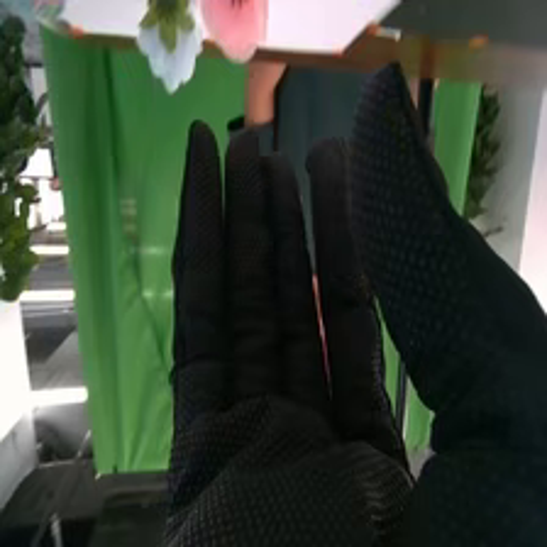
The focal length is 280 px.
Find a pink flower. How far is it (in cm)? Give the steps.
Position in the image: (238, 28)
Edge pixels: (208, 30), (264, 30)
Span in pixels = 264 - 208 = 56 px
Real span ~ 3.8 cm
Depth = focal length * real span / span in pixels = 280 * 3.8 / 56 = 19.0 cm
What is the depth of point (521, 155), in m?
2.466
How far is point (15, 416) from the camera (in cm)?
270.1
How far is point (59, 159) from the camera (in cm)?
113.2
